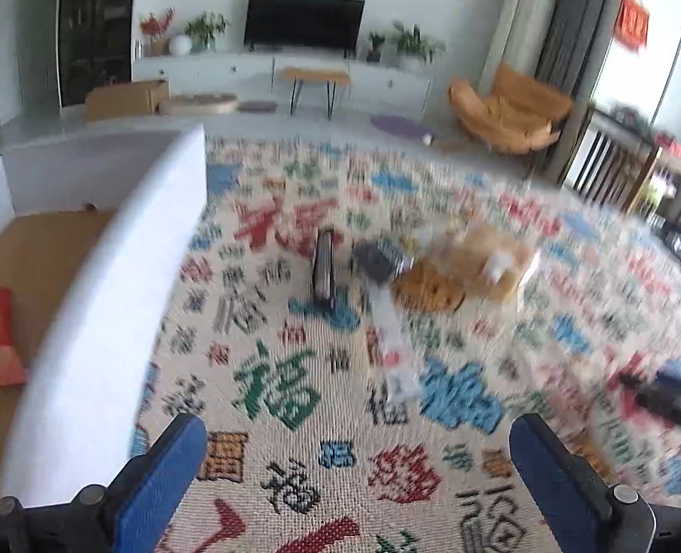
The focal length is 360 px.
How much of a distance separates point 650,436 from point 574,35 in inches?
108.10

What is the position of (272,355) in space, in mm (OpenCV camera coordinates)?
(-51, 58, 263)

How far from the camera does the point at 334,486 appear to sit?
7.62 inches

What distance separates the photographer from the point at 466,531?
6.92 inches

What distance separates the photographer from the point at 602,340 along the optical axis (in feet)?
1.085

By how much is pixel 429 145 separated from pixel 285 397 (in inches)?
87.50

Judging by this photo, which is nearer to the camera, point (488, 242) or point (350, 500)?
point (350, 500)

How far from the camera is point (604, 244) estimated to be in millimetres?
526

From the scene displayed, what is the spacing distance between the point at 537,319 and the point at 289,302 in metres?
0.252

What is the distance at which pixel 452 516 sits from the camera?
18.4 centimetres

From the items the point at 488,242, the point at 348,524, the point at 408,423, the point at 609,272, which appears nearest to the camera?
the point at 348,524

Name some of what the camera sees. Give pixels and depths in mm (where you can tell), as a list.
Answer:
- dark packet [378, 260]: 322 mm
- orange chair [510, 110]: 1979 mm
- dark box [325, 266]: 316 mm
- TV [304, 19]: 2232 mm
- red packet [0, 343]
- wooden shelf [622, 166]: 1643 mm

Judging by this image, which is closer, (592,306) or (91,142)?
(91,142)

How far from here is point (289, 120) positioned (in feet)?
7.347

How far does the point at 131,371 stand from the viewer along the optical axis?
0.201 m

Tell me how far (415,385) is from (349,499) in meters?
0.102

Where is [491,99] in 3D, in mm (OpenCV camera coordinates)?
(1002, -1233, 2116)

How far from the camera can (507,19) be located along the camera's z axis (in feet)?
6.642
